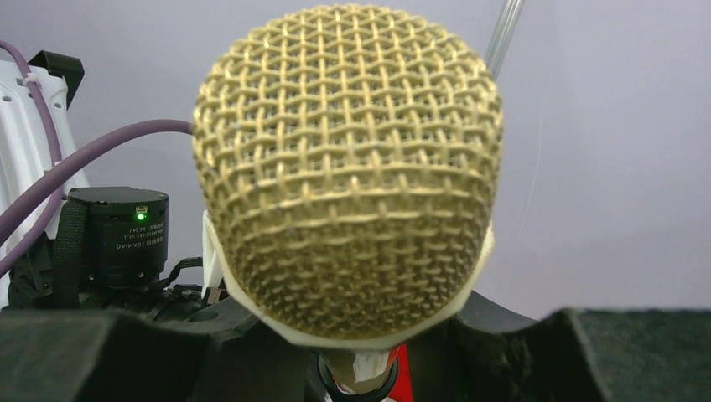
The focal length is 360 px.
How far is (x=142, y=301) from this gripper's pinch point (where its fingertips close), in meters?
0.176

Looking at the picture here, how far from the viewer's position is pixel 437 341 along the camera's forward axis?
7.6 cm

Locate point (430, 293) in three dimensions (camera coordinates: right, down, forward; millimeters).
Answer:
(12, 15, 61)

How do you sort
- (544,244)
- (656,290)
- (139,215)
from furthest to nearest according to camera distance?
(544,244), (656,290), (139,215)

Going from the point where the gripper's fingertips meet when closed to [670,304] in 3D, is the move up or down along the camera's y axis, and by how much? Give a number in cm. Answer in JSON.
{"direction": "down", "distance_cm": 13.4}

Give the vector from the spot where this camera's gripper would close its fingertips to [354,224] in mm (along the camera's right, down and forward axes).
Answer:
(0, -15, -97)

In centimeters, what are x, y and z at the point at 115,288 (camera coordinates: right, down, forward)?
(-15.5, 5.3, 22.9)

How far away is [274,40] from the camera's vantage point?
0.212 feet

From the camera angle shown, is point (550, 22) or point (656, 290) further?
point (550, 22)

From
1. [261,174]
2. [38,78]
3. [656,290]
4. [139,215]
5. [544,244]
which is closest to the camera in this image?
[261,174]

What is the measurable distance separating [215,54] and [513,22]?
665 millimetres

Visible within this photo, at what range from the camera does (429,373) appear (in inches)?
3.35

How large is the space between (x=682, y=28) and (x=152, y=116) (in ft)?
2.862

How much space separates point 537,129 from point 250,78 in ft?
2.701

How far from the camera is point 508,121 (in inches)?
32.76

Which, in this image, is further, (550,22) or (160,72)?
(550,22)

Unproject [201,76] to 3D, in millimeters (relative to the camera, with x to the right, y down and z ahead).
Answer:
(-268, -220, 615)

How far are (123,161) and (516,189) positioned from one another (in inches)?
30.21

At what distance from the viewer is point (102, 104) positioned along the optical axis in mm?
565

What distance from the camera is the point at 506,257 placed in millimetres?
799

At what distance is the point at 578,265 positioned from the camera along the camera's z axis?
670 mm

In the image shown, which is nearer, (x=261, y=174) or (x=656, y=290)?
(x=261, y=174)

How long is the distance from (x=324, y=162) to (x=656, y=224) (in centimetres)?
71.2

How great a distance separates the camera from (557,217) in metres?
0.711

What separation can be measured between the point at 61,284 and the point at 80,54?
46.0 cm

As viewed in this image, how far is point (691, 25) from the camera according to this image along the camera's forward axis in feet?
1.852

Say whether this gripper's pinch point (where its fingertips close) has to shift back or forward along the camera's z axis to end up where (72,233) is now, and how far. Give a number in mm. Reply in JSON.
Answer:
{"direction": "forward", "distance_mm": 76}
